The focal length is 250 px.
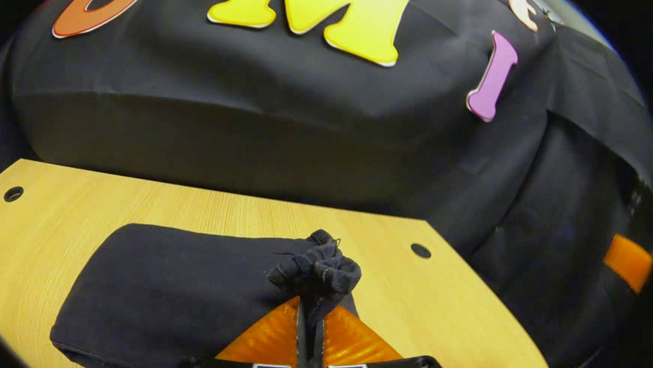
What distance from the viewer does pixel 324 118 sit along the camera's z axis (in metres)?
0.418

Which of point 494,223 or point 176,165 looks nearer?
point 176,165

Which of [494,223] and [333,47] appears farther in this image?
[494,223]

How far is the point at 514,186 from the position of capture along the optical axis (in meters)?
0.500

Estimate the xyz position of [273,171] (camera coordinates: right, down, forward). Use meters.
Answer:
(-0.100, -0.029, 0.453)

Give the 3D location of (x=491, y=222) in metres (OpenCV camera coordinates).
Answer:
(0.468, 0.110, 0.555)

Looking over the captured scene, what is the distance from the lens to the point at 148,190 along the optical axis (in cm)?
35.6

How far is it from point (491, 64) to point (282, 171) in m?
0.579

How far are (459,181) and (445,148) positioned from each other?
119 mm

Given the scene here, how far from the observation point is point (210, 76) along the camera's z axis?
0.318 metres

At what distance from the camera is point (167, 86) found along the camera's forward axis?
30.1 centimetres

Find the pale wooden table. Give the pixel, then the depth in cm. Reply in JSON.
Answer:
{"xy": [452, 305], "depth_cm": 35.0}

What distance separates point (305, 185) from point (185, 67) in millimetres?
346

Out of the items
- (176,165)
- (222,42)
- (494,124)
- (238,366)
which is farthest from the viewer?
(494,124)

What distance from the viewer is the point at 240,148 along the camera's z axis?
1.328 feet

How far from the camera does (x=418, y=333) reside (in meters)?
0.271

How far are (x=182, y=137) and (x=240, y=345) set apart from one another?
0.393 meters

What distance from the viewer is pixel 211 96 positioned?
33.8 centimetres

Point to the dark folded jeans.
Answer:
(174, 298)
